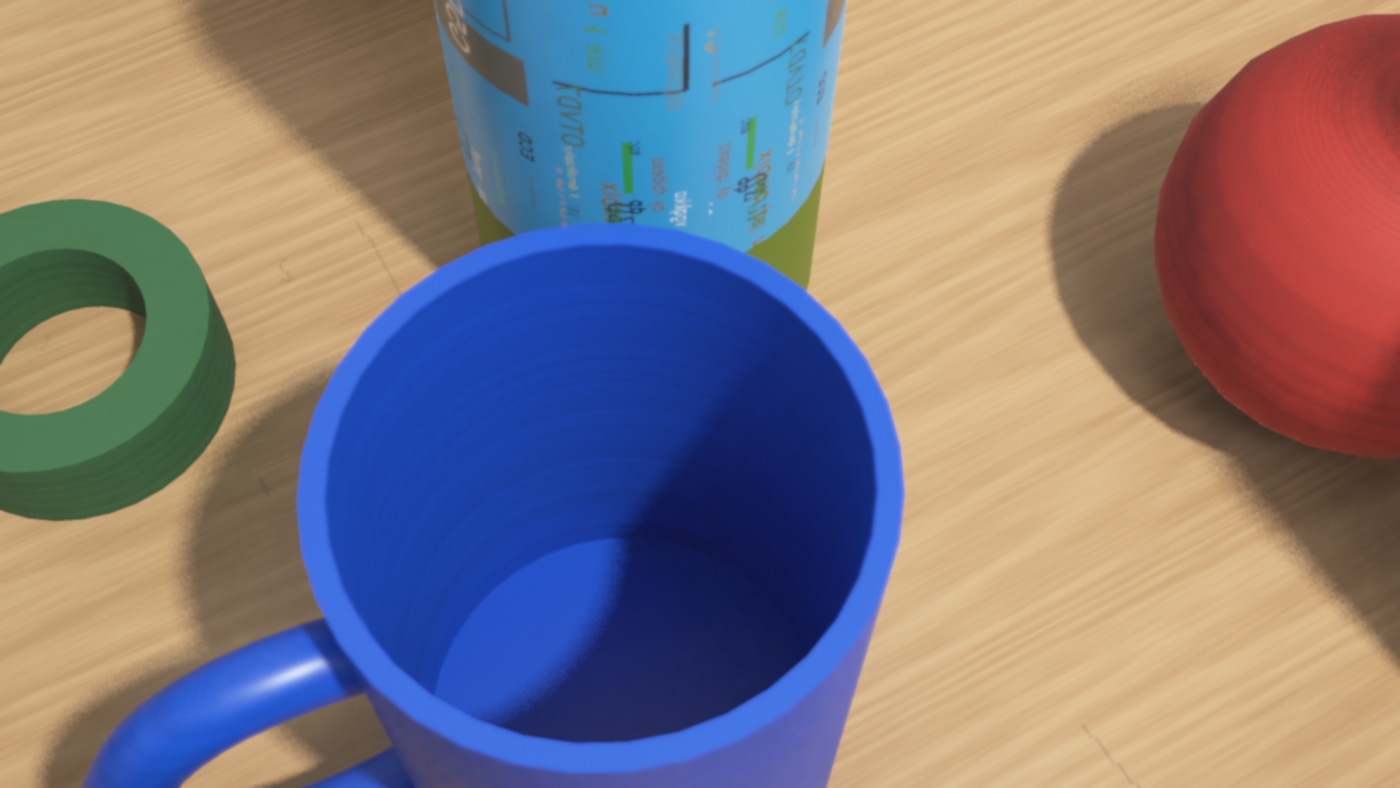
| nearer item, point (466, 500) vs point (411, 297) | Point (411, 297). |
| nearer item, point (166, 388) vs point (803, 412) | Point (803, 412). |
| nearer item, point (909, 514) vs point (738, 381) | Point (738, 381). |
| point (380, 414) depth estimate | 19.7 cm. |
